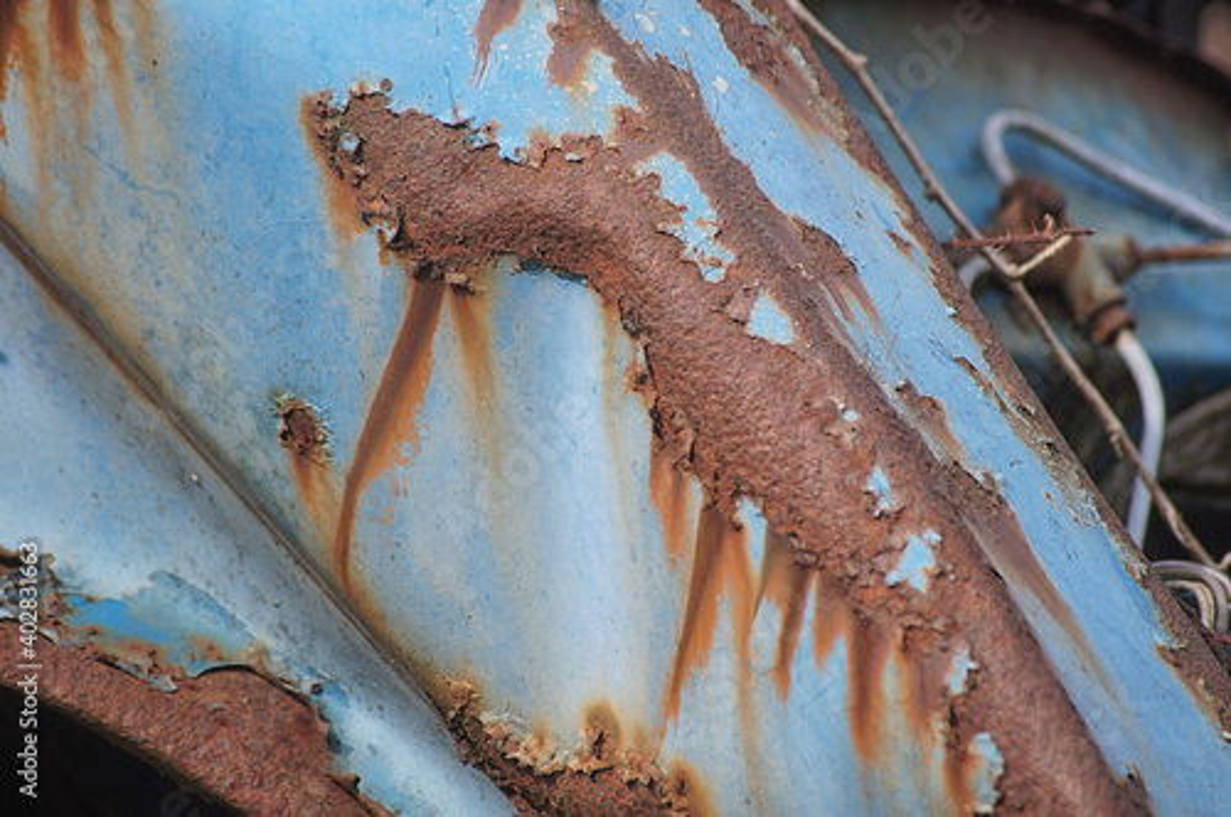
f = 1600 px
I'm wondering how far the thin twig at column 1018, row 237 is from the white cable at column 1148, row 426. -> 16.2 centimetres
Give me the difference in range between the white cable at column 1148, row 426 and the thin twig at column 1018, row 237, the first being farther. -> 12.6 centimetres
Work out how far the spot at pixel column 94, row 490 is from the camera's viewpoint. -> 39.3 centimetres
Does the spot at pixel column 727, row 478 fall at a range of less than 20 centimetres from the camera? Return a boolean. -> false
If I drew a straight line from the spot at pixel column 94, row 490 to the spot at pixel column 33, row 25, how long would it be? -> 11.6 centimetres
